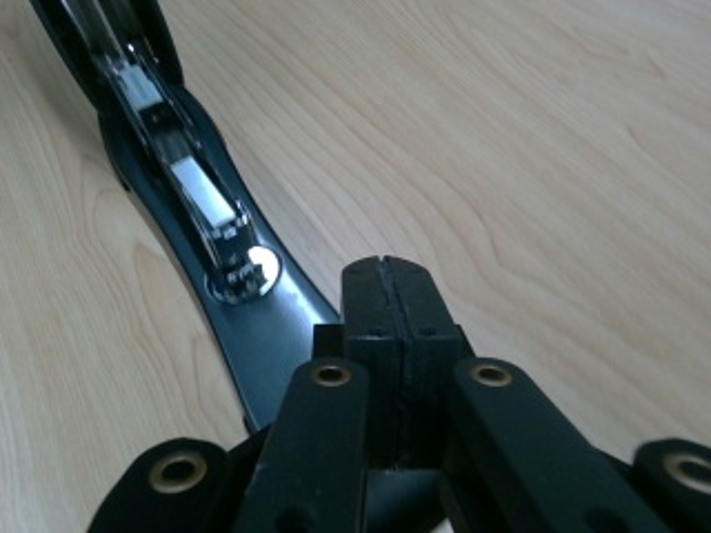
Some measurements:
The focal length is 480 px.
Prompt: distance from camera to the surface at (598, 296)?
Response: 19.4 centimeters

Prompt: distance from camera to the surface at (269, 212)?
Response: 22.2 centimeters

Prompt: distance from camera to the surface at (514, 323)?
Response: 18.9 centimeters

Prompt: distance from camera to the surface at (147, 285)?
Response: 20.1 centimeters

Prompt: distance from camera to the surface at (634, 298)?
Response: 19.4 centimeters

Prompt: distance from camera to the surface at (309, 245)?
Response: 21.1 centimeters

